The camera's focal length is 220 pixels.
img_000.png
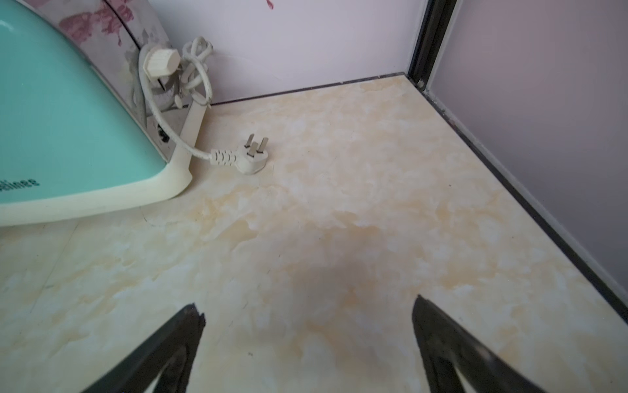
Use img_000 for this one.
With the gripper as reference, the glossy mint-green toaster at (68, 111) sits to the left.
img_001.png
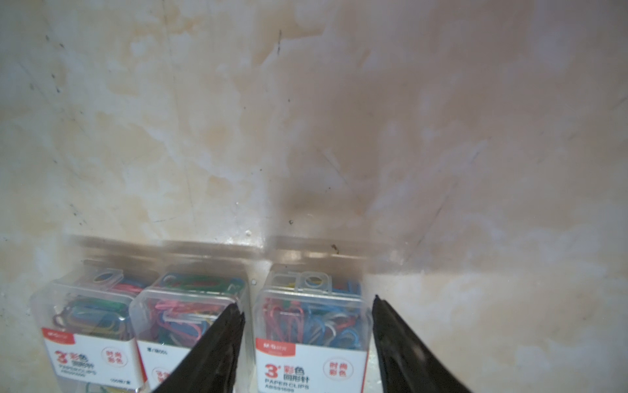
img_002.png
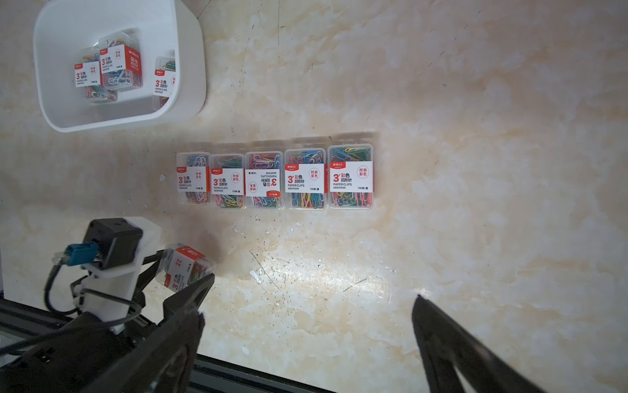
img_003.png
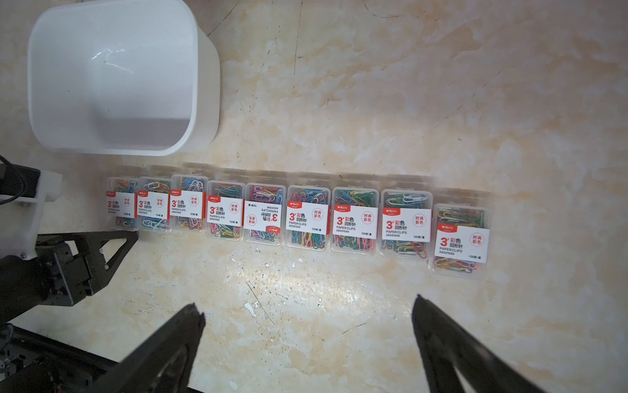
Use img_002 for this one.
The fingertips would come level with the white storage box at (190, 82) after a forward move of 9.4 in.
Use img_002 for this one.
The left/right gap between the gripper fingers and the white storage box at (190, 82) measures 5.8 in to the left.
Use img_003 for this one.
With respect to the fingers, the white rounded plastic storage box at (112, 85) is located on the left.
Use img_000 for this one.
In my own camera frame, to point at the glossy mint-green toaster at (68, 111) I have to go up.
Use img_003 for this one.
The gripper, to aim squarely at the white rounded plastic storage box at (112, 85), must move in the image up.
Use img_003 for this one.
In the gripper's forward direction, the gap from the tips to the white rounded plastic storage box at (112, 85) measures 11.6 in.
